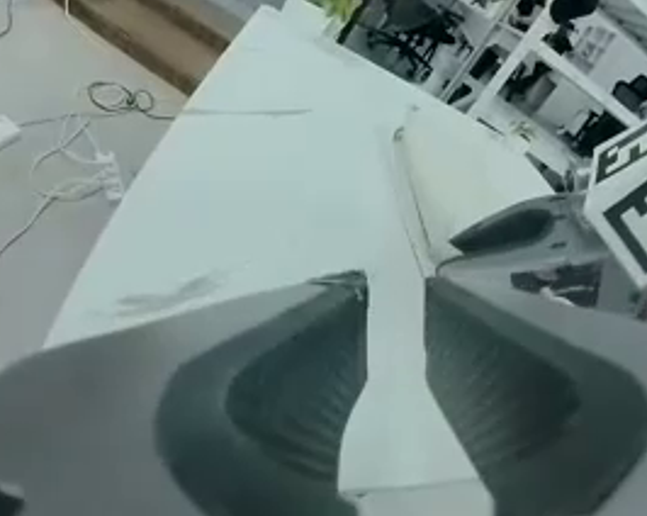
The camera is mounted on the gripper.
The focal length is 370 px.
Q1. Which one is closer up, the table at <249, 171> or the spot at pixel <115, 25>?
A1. table at <249, 171>

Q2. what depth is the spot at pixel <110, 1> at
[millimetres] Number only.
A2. 1452

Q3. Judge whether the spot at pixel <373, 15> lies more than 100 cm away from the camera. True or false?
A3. true

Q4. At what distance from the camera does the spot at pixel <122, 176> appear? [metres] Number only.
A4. 1.149

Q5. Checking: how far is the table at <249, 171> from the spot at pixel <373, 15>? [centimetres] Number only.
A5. 140.8

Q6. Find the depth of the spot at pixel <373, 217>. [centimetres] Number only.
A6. 33.5

